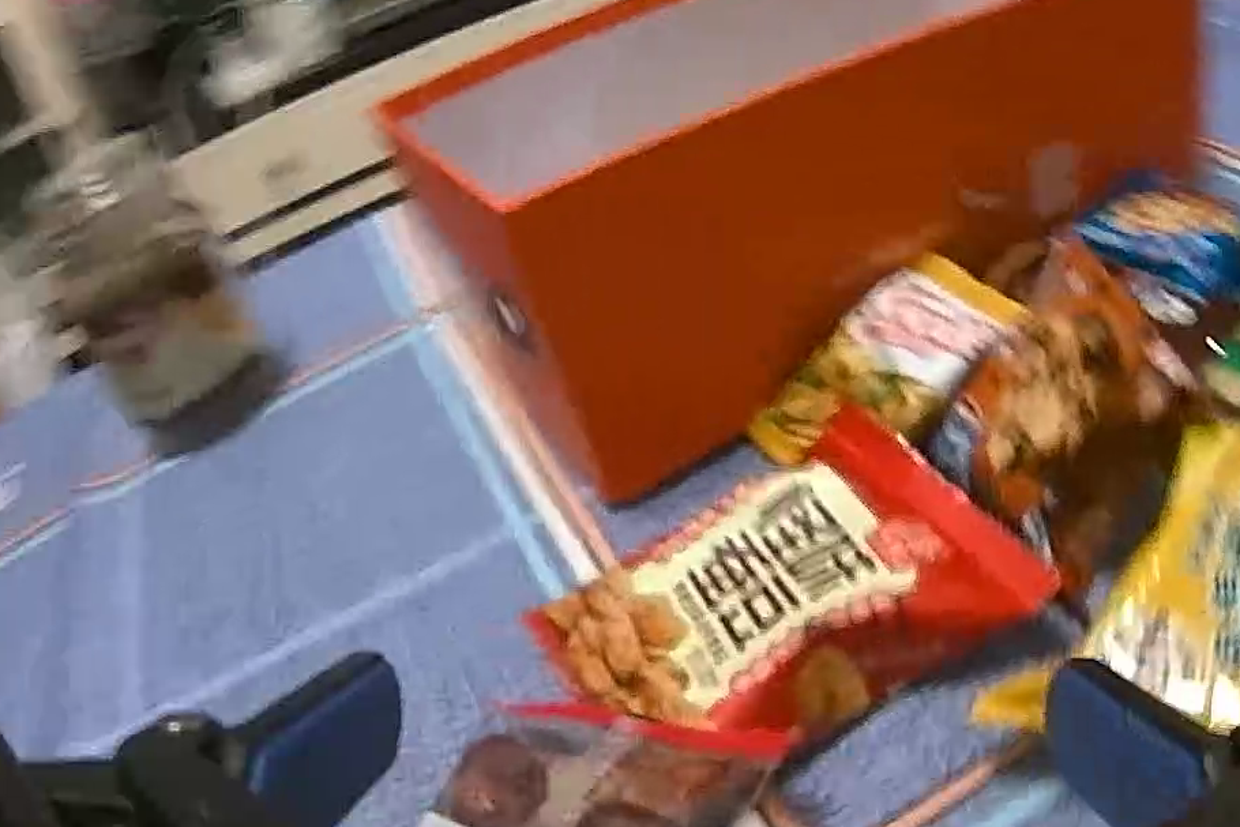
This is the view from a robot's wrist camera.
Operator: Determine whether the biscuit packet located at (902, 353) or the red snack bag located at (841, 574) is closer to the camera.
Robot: The red snack bag, it seems.
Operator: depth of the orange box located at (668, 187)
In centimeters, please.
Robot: 26 cm.
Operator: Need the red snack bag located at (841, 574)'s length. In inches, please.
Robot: Somewhere around 4 in.
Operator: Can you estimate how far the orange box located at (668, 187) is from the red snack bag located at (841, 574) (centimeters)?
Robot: Somewhere around 11 cm.
